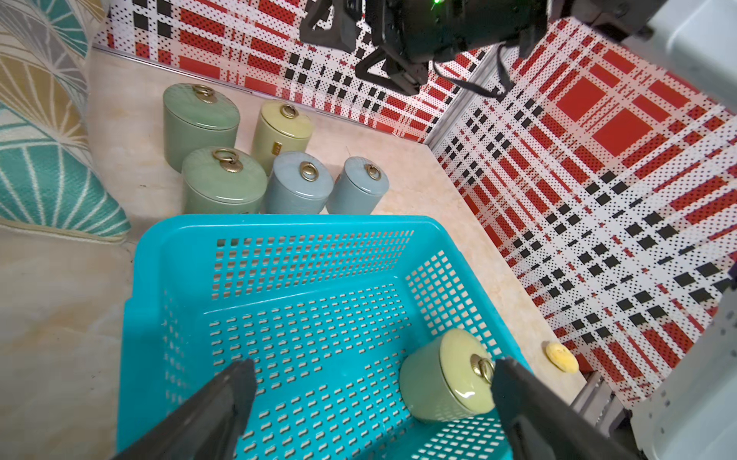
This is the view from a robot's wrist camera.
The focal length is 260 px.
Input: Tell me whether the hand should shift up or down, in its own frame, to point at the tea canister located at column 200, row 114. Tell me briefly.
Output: Move up.
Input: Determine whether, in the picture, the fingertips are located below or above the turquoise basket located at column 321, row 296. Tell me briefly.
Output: In the picture, the fingertips are below the turquoise basket located at column 321, row 296.
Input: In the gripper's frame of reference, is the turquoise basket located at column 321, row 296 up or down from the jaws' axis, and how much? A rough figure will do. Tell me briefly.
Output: Shift 145 millimeters down.
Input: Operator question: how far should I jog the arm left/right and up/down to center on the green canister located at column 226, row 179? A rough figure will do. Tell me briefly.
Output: Move 150 millimeters to the left and 9 millimeters up.
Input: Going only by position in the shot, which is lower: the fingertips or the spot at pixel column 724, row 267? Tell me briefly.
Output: In the shot, the fingertips appear lower than the spot at pixel column 724, row 267.
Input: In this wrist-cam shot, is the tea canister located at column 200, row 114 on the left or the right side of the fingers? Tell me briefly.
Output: Left, no doubt.
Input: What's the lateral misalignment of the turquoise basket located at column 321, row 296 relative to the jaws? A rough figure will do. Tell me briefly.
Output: From here, 68 millimeters to the left.
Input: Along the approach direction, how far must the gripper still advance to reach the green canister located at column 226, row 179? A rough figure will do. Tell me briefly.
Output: I'd say 196 millimeters.
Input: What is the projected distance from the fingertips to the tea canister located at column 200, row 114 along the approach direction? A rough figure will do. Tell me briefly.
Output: 266 millimeters.
